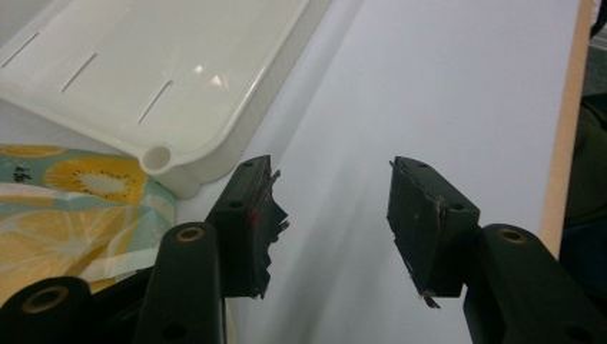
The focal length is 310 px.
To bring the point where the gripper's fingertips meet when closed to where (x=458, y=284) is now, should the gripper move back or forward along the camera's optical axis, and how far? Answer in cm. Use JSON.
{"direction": "back", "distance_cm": 3.8}

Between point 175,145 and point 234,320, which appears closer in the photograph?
point 234,320

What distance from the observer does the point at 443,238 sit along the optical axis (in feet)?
0.24

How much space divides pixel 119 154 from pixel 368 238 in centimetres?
15.0

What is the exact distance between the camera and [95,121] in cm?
19.2

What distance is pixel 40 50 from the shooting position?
8.56 inches

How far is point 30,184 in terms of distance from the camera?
0.421 ft

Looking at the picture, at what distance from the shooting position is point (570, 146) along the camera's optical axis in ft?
0.60

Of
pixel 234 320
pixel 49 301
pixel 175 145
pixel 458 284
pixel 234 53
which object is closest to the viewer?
pixel 49 301

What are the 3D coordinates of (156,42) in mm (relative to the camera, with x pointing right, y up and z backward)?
(-103, 91, -217)

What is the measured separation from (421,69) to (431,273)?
6.46 inches

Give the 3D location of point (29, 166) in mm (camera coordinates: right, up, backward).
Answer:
(-124, 2, -139)

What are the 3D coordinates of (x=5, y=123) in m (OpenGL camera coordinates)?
(-0.191, 0.031, -0.198)

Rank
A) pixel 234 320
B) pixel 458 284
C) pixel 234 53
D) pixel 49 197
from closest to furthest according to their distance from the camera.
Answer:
pixel 458 284
pixel 49 197
pixel 234 320
pixel 234 53

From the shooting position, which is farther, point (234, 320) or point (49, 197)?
point (234, 320)

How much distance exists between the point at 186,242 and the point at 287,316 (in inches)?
3.89

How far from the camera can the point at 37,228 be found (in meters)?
0.10

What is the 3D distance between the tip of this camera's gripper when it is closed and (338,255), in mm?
58

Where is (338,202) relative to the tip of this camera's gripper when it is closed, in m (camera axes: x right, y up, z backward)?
(0.009, -0.009, -0.056)

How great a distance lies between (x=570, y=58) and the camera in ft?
0.67

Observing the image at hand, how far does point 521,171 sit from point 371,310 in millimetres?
114

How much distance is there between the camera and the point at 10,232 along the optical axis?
0.316 ft

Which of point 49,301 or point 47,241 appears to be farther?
point 47,241

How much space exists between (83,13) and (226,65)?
0.13m

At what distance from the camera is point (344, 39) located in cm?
21.7

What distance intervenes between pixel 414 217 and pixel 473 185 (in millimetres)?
106

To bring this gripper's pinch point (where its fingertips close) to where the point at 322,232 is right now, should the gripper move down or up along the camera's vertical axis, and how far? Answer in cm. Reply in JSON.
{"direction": "down", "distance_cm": 2.4}
